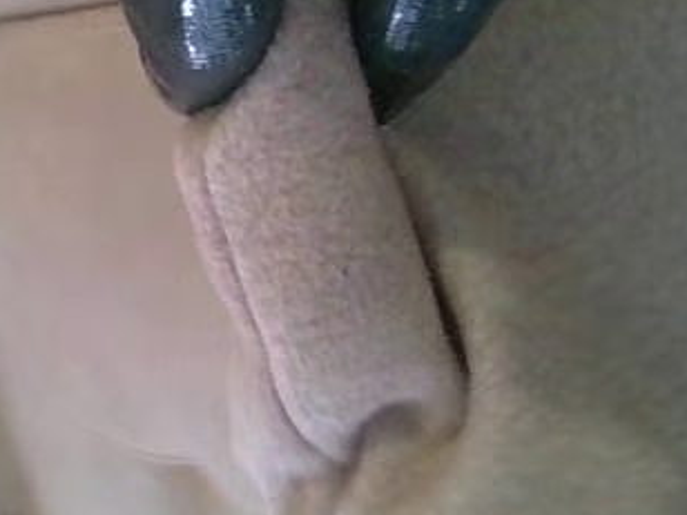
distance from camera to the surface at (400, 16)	3.0 inches.
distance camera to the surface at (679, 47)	4.0 inches.
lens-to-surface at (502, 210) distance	3.9 inches.
